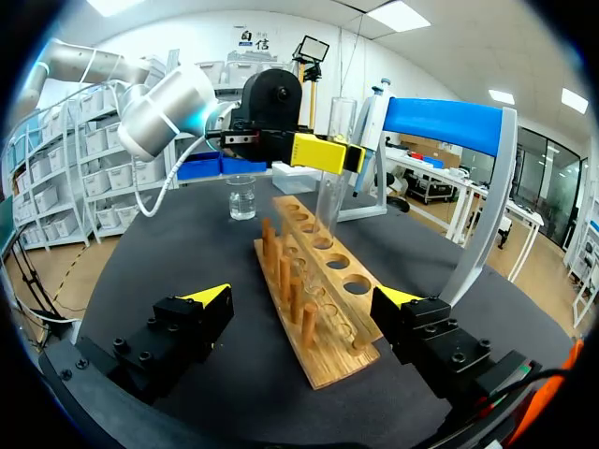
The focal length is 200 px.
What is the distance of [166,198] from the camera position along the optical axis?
511mm

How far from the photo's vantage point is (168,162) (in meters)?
1.415

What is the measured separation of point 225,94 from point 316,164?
213.1 cm

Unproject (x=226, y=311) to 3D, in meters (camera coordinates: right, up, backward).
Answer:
(-0.044, -0.054, -0.098)

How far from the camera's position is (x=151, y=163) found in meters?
1.333

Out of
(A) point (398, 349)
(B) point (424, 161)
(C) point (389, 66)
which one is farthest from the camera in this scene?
(C) point (389, 66)

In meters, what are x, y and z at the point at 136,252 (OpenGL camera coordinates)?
(-0.316, -0.063, -0.268)

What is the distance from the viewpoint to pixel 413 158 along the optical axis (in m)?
1.830

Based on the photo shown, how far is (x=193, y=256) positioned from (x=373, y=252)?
0.306 m

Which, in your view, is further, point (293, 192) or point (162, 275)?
point (293, 192)

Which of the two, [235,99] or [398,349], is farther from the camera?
[235,99]

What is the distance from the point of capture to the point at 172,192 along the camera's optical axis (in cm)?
56.6

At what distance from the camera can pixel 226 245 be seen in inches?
12.67

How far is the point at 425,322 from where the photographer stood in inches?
2.28

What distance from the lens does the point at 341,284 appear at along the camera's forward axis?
13.9 centimetres

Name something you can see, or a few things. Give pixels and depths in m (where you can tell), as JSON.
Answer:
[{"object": "tube", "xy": [329, 182], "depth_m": 0.157}, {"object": "rack", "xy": [322, 308], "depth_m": 0.199}, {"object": "small beaker", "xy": [241, 197]}]

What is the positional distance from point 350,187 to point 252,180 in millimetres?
365

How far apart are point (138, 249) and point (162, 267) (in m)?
0.098
